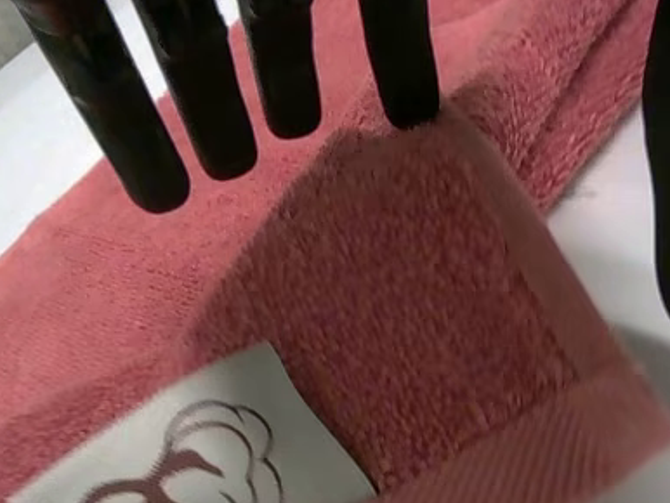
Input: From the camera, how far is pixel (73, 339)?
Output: approx. 24.1 centimetres
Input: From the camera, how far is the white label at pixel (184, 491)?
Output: approx. 14.7 centimetres
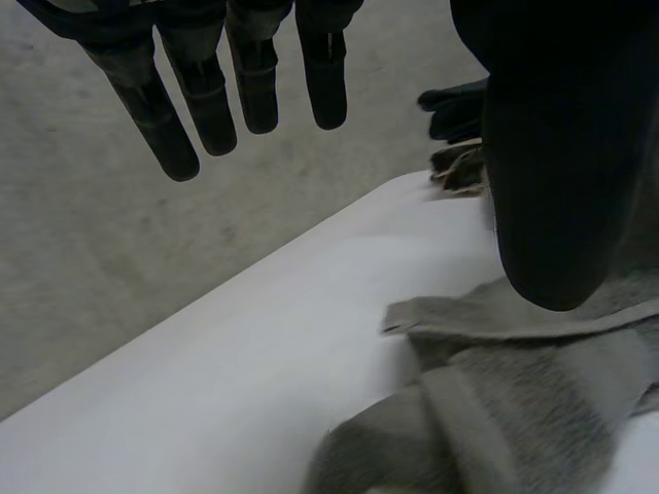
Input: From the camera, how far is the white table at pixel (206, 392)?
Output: approx. 36.5 centimetres
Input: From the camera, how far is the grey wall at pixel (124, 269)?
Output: approx. 61.4 centimetres
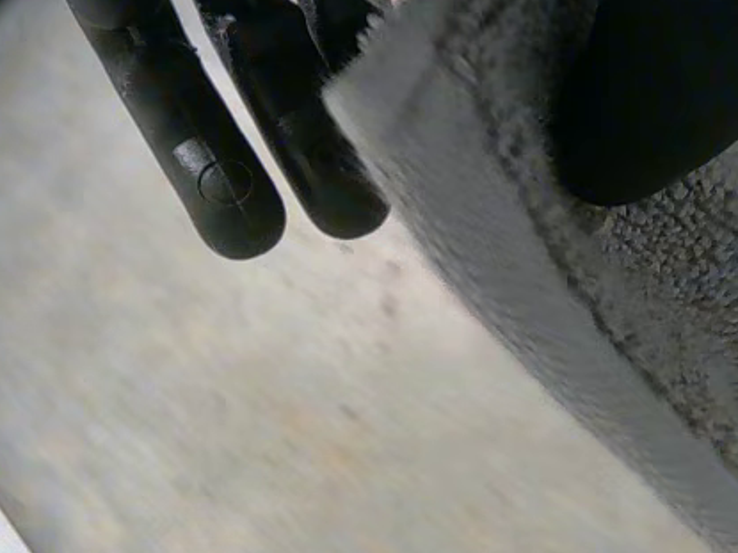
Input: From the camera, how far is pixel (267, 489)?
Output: approx. 64.5 centimetres
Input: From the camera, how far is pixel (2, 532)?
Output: approx. 73.1 centimetres
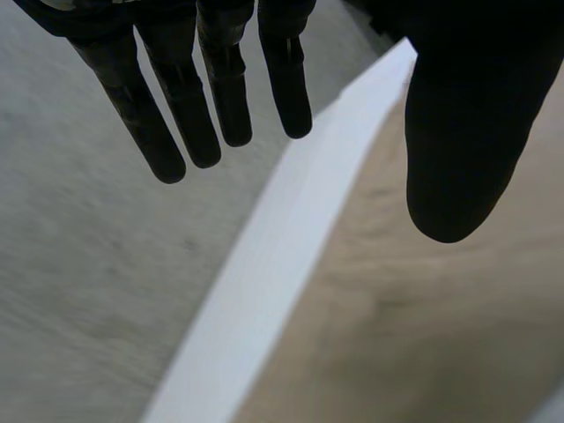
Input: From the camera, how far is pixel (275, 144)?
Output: approx. 86.3 centimetres
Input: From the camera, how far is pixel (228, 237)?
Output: approx. 66.7 centimetres
